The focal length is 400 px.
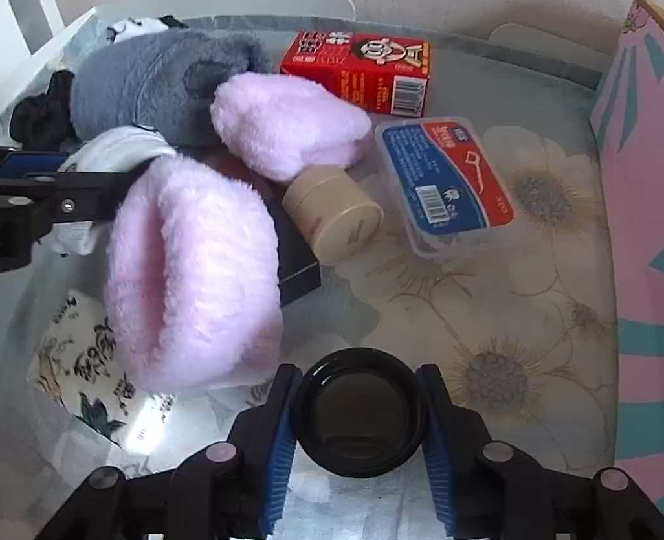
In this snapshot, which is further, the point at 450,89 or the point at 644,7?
the point at 450,89

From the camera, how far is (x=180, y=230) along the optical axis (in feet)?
0.338

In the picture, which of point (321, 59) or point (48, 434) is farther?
point (321, 59)

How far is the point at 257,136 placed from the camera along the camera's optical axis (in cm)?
14.9

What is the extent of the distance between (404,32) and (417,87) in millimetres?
106

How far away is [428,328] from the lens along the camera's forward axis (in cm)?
15.4

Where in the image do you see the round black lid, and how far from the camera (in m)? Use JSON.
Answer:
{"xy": [360, 412], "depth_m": 0.103}

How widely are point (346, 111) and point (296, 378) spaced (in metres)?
0.121

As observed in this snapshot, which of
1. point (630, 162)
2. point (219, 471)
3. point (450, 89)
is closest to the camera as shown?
point (219, 471)

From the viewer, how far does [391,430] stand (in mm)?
99

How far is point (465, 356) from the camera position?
14.7 cm

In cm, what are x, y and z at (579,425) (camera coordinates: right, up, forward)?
(9.9, -6.3, 12.9)

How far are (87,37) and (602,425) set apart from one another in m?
0.474

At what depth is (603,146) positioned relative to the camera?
0.187m

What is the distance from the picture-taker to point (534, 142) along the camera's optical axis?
20.3 centimetres

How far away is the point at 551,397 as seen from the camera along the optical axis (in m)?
0.136

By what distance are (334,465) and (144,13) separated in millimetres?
370

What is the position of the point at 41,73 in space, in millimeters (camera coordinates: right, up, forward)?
(-257, 170, 247)
